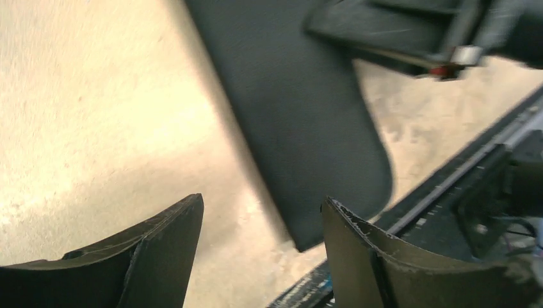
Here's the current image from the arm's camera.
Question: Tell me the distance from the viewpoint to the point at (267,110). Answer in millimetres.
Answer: The point at (267,110) sits about 187 mm away.

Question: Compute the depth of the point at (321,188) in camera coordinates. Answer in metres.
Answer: Estimated at 0.20 m.

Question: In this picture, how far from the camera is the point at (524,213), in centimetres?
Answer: That's 30 cm.

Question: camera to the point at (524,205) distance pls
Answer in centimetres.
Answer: 30 cm.

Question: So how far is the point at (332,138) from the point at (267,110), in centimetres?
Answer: Best guess: 5 cm.

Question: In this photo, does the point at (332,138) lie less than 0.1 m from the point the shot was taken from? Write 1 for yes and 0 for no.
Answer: 0

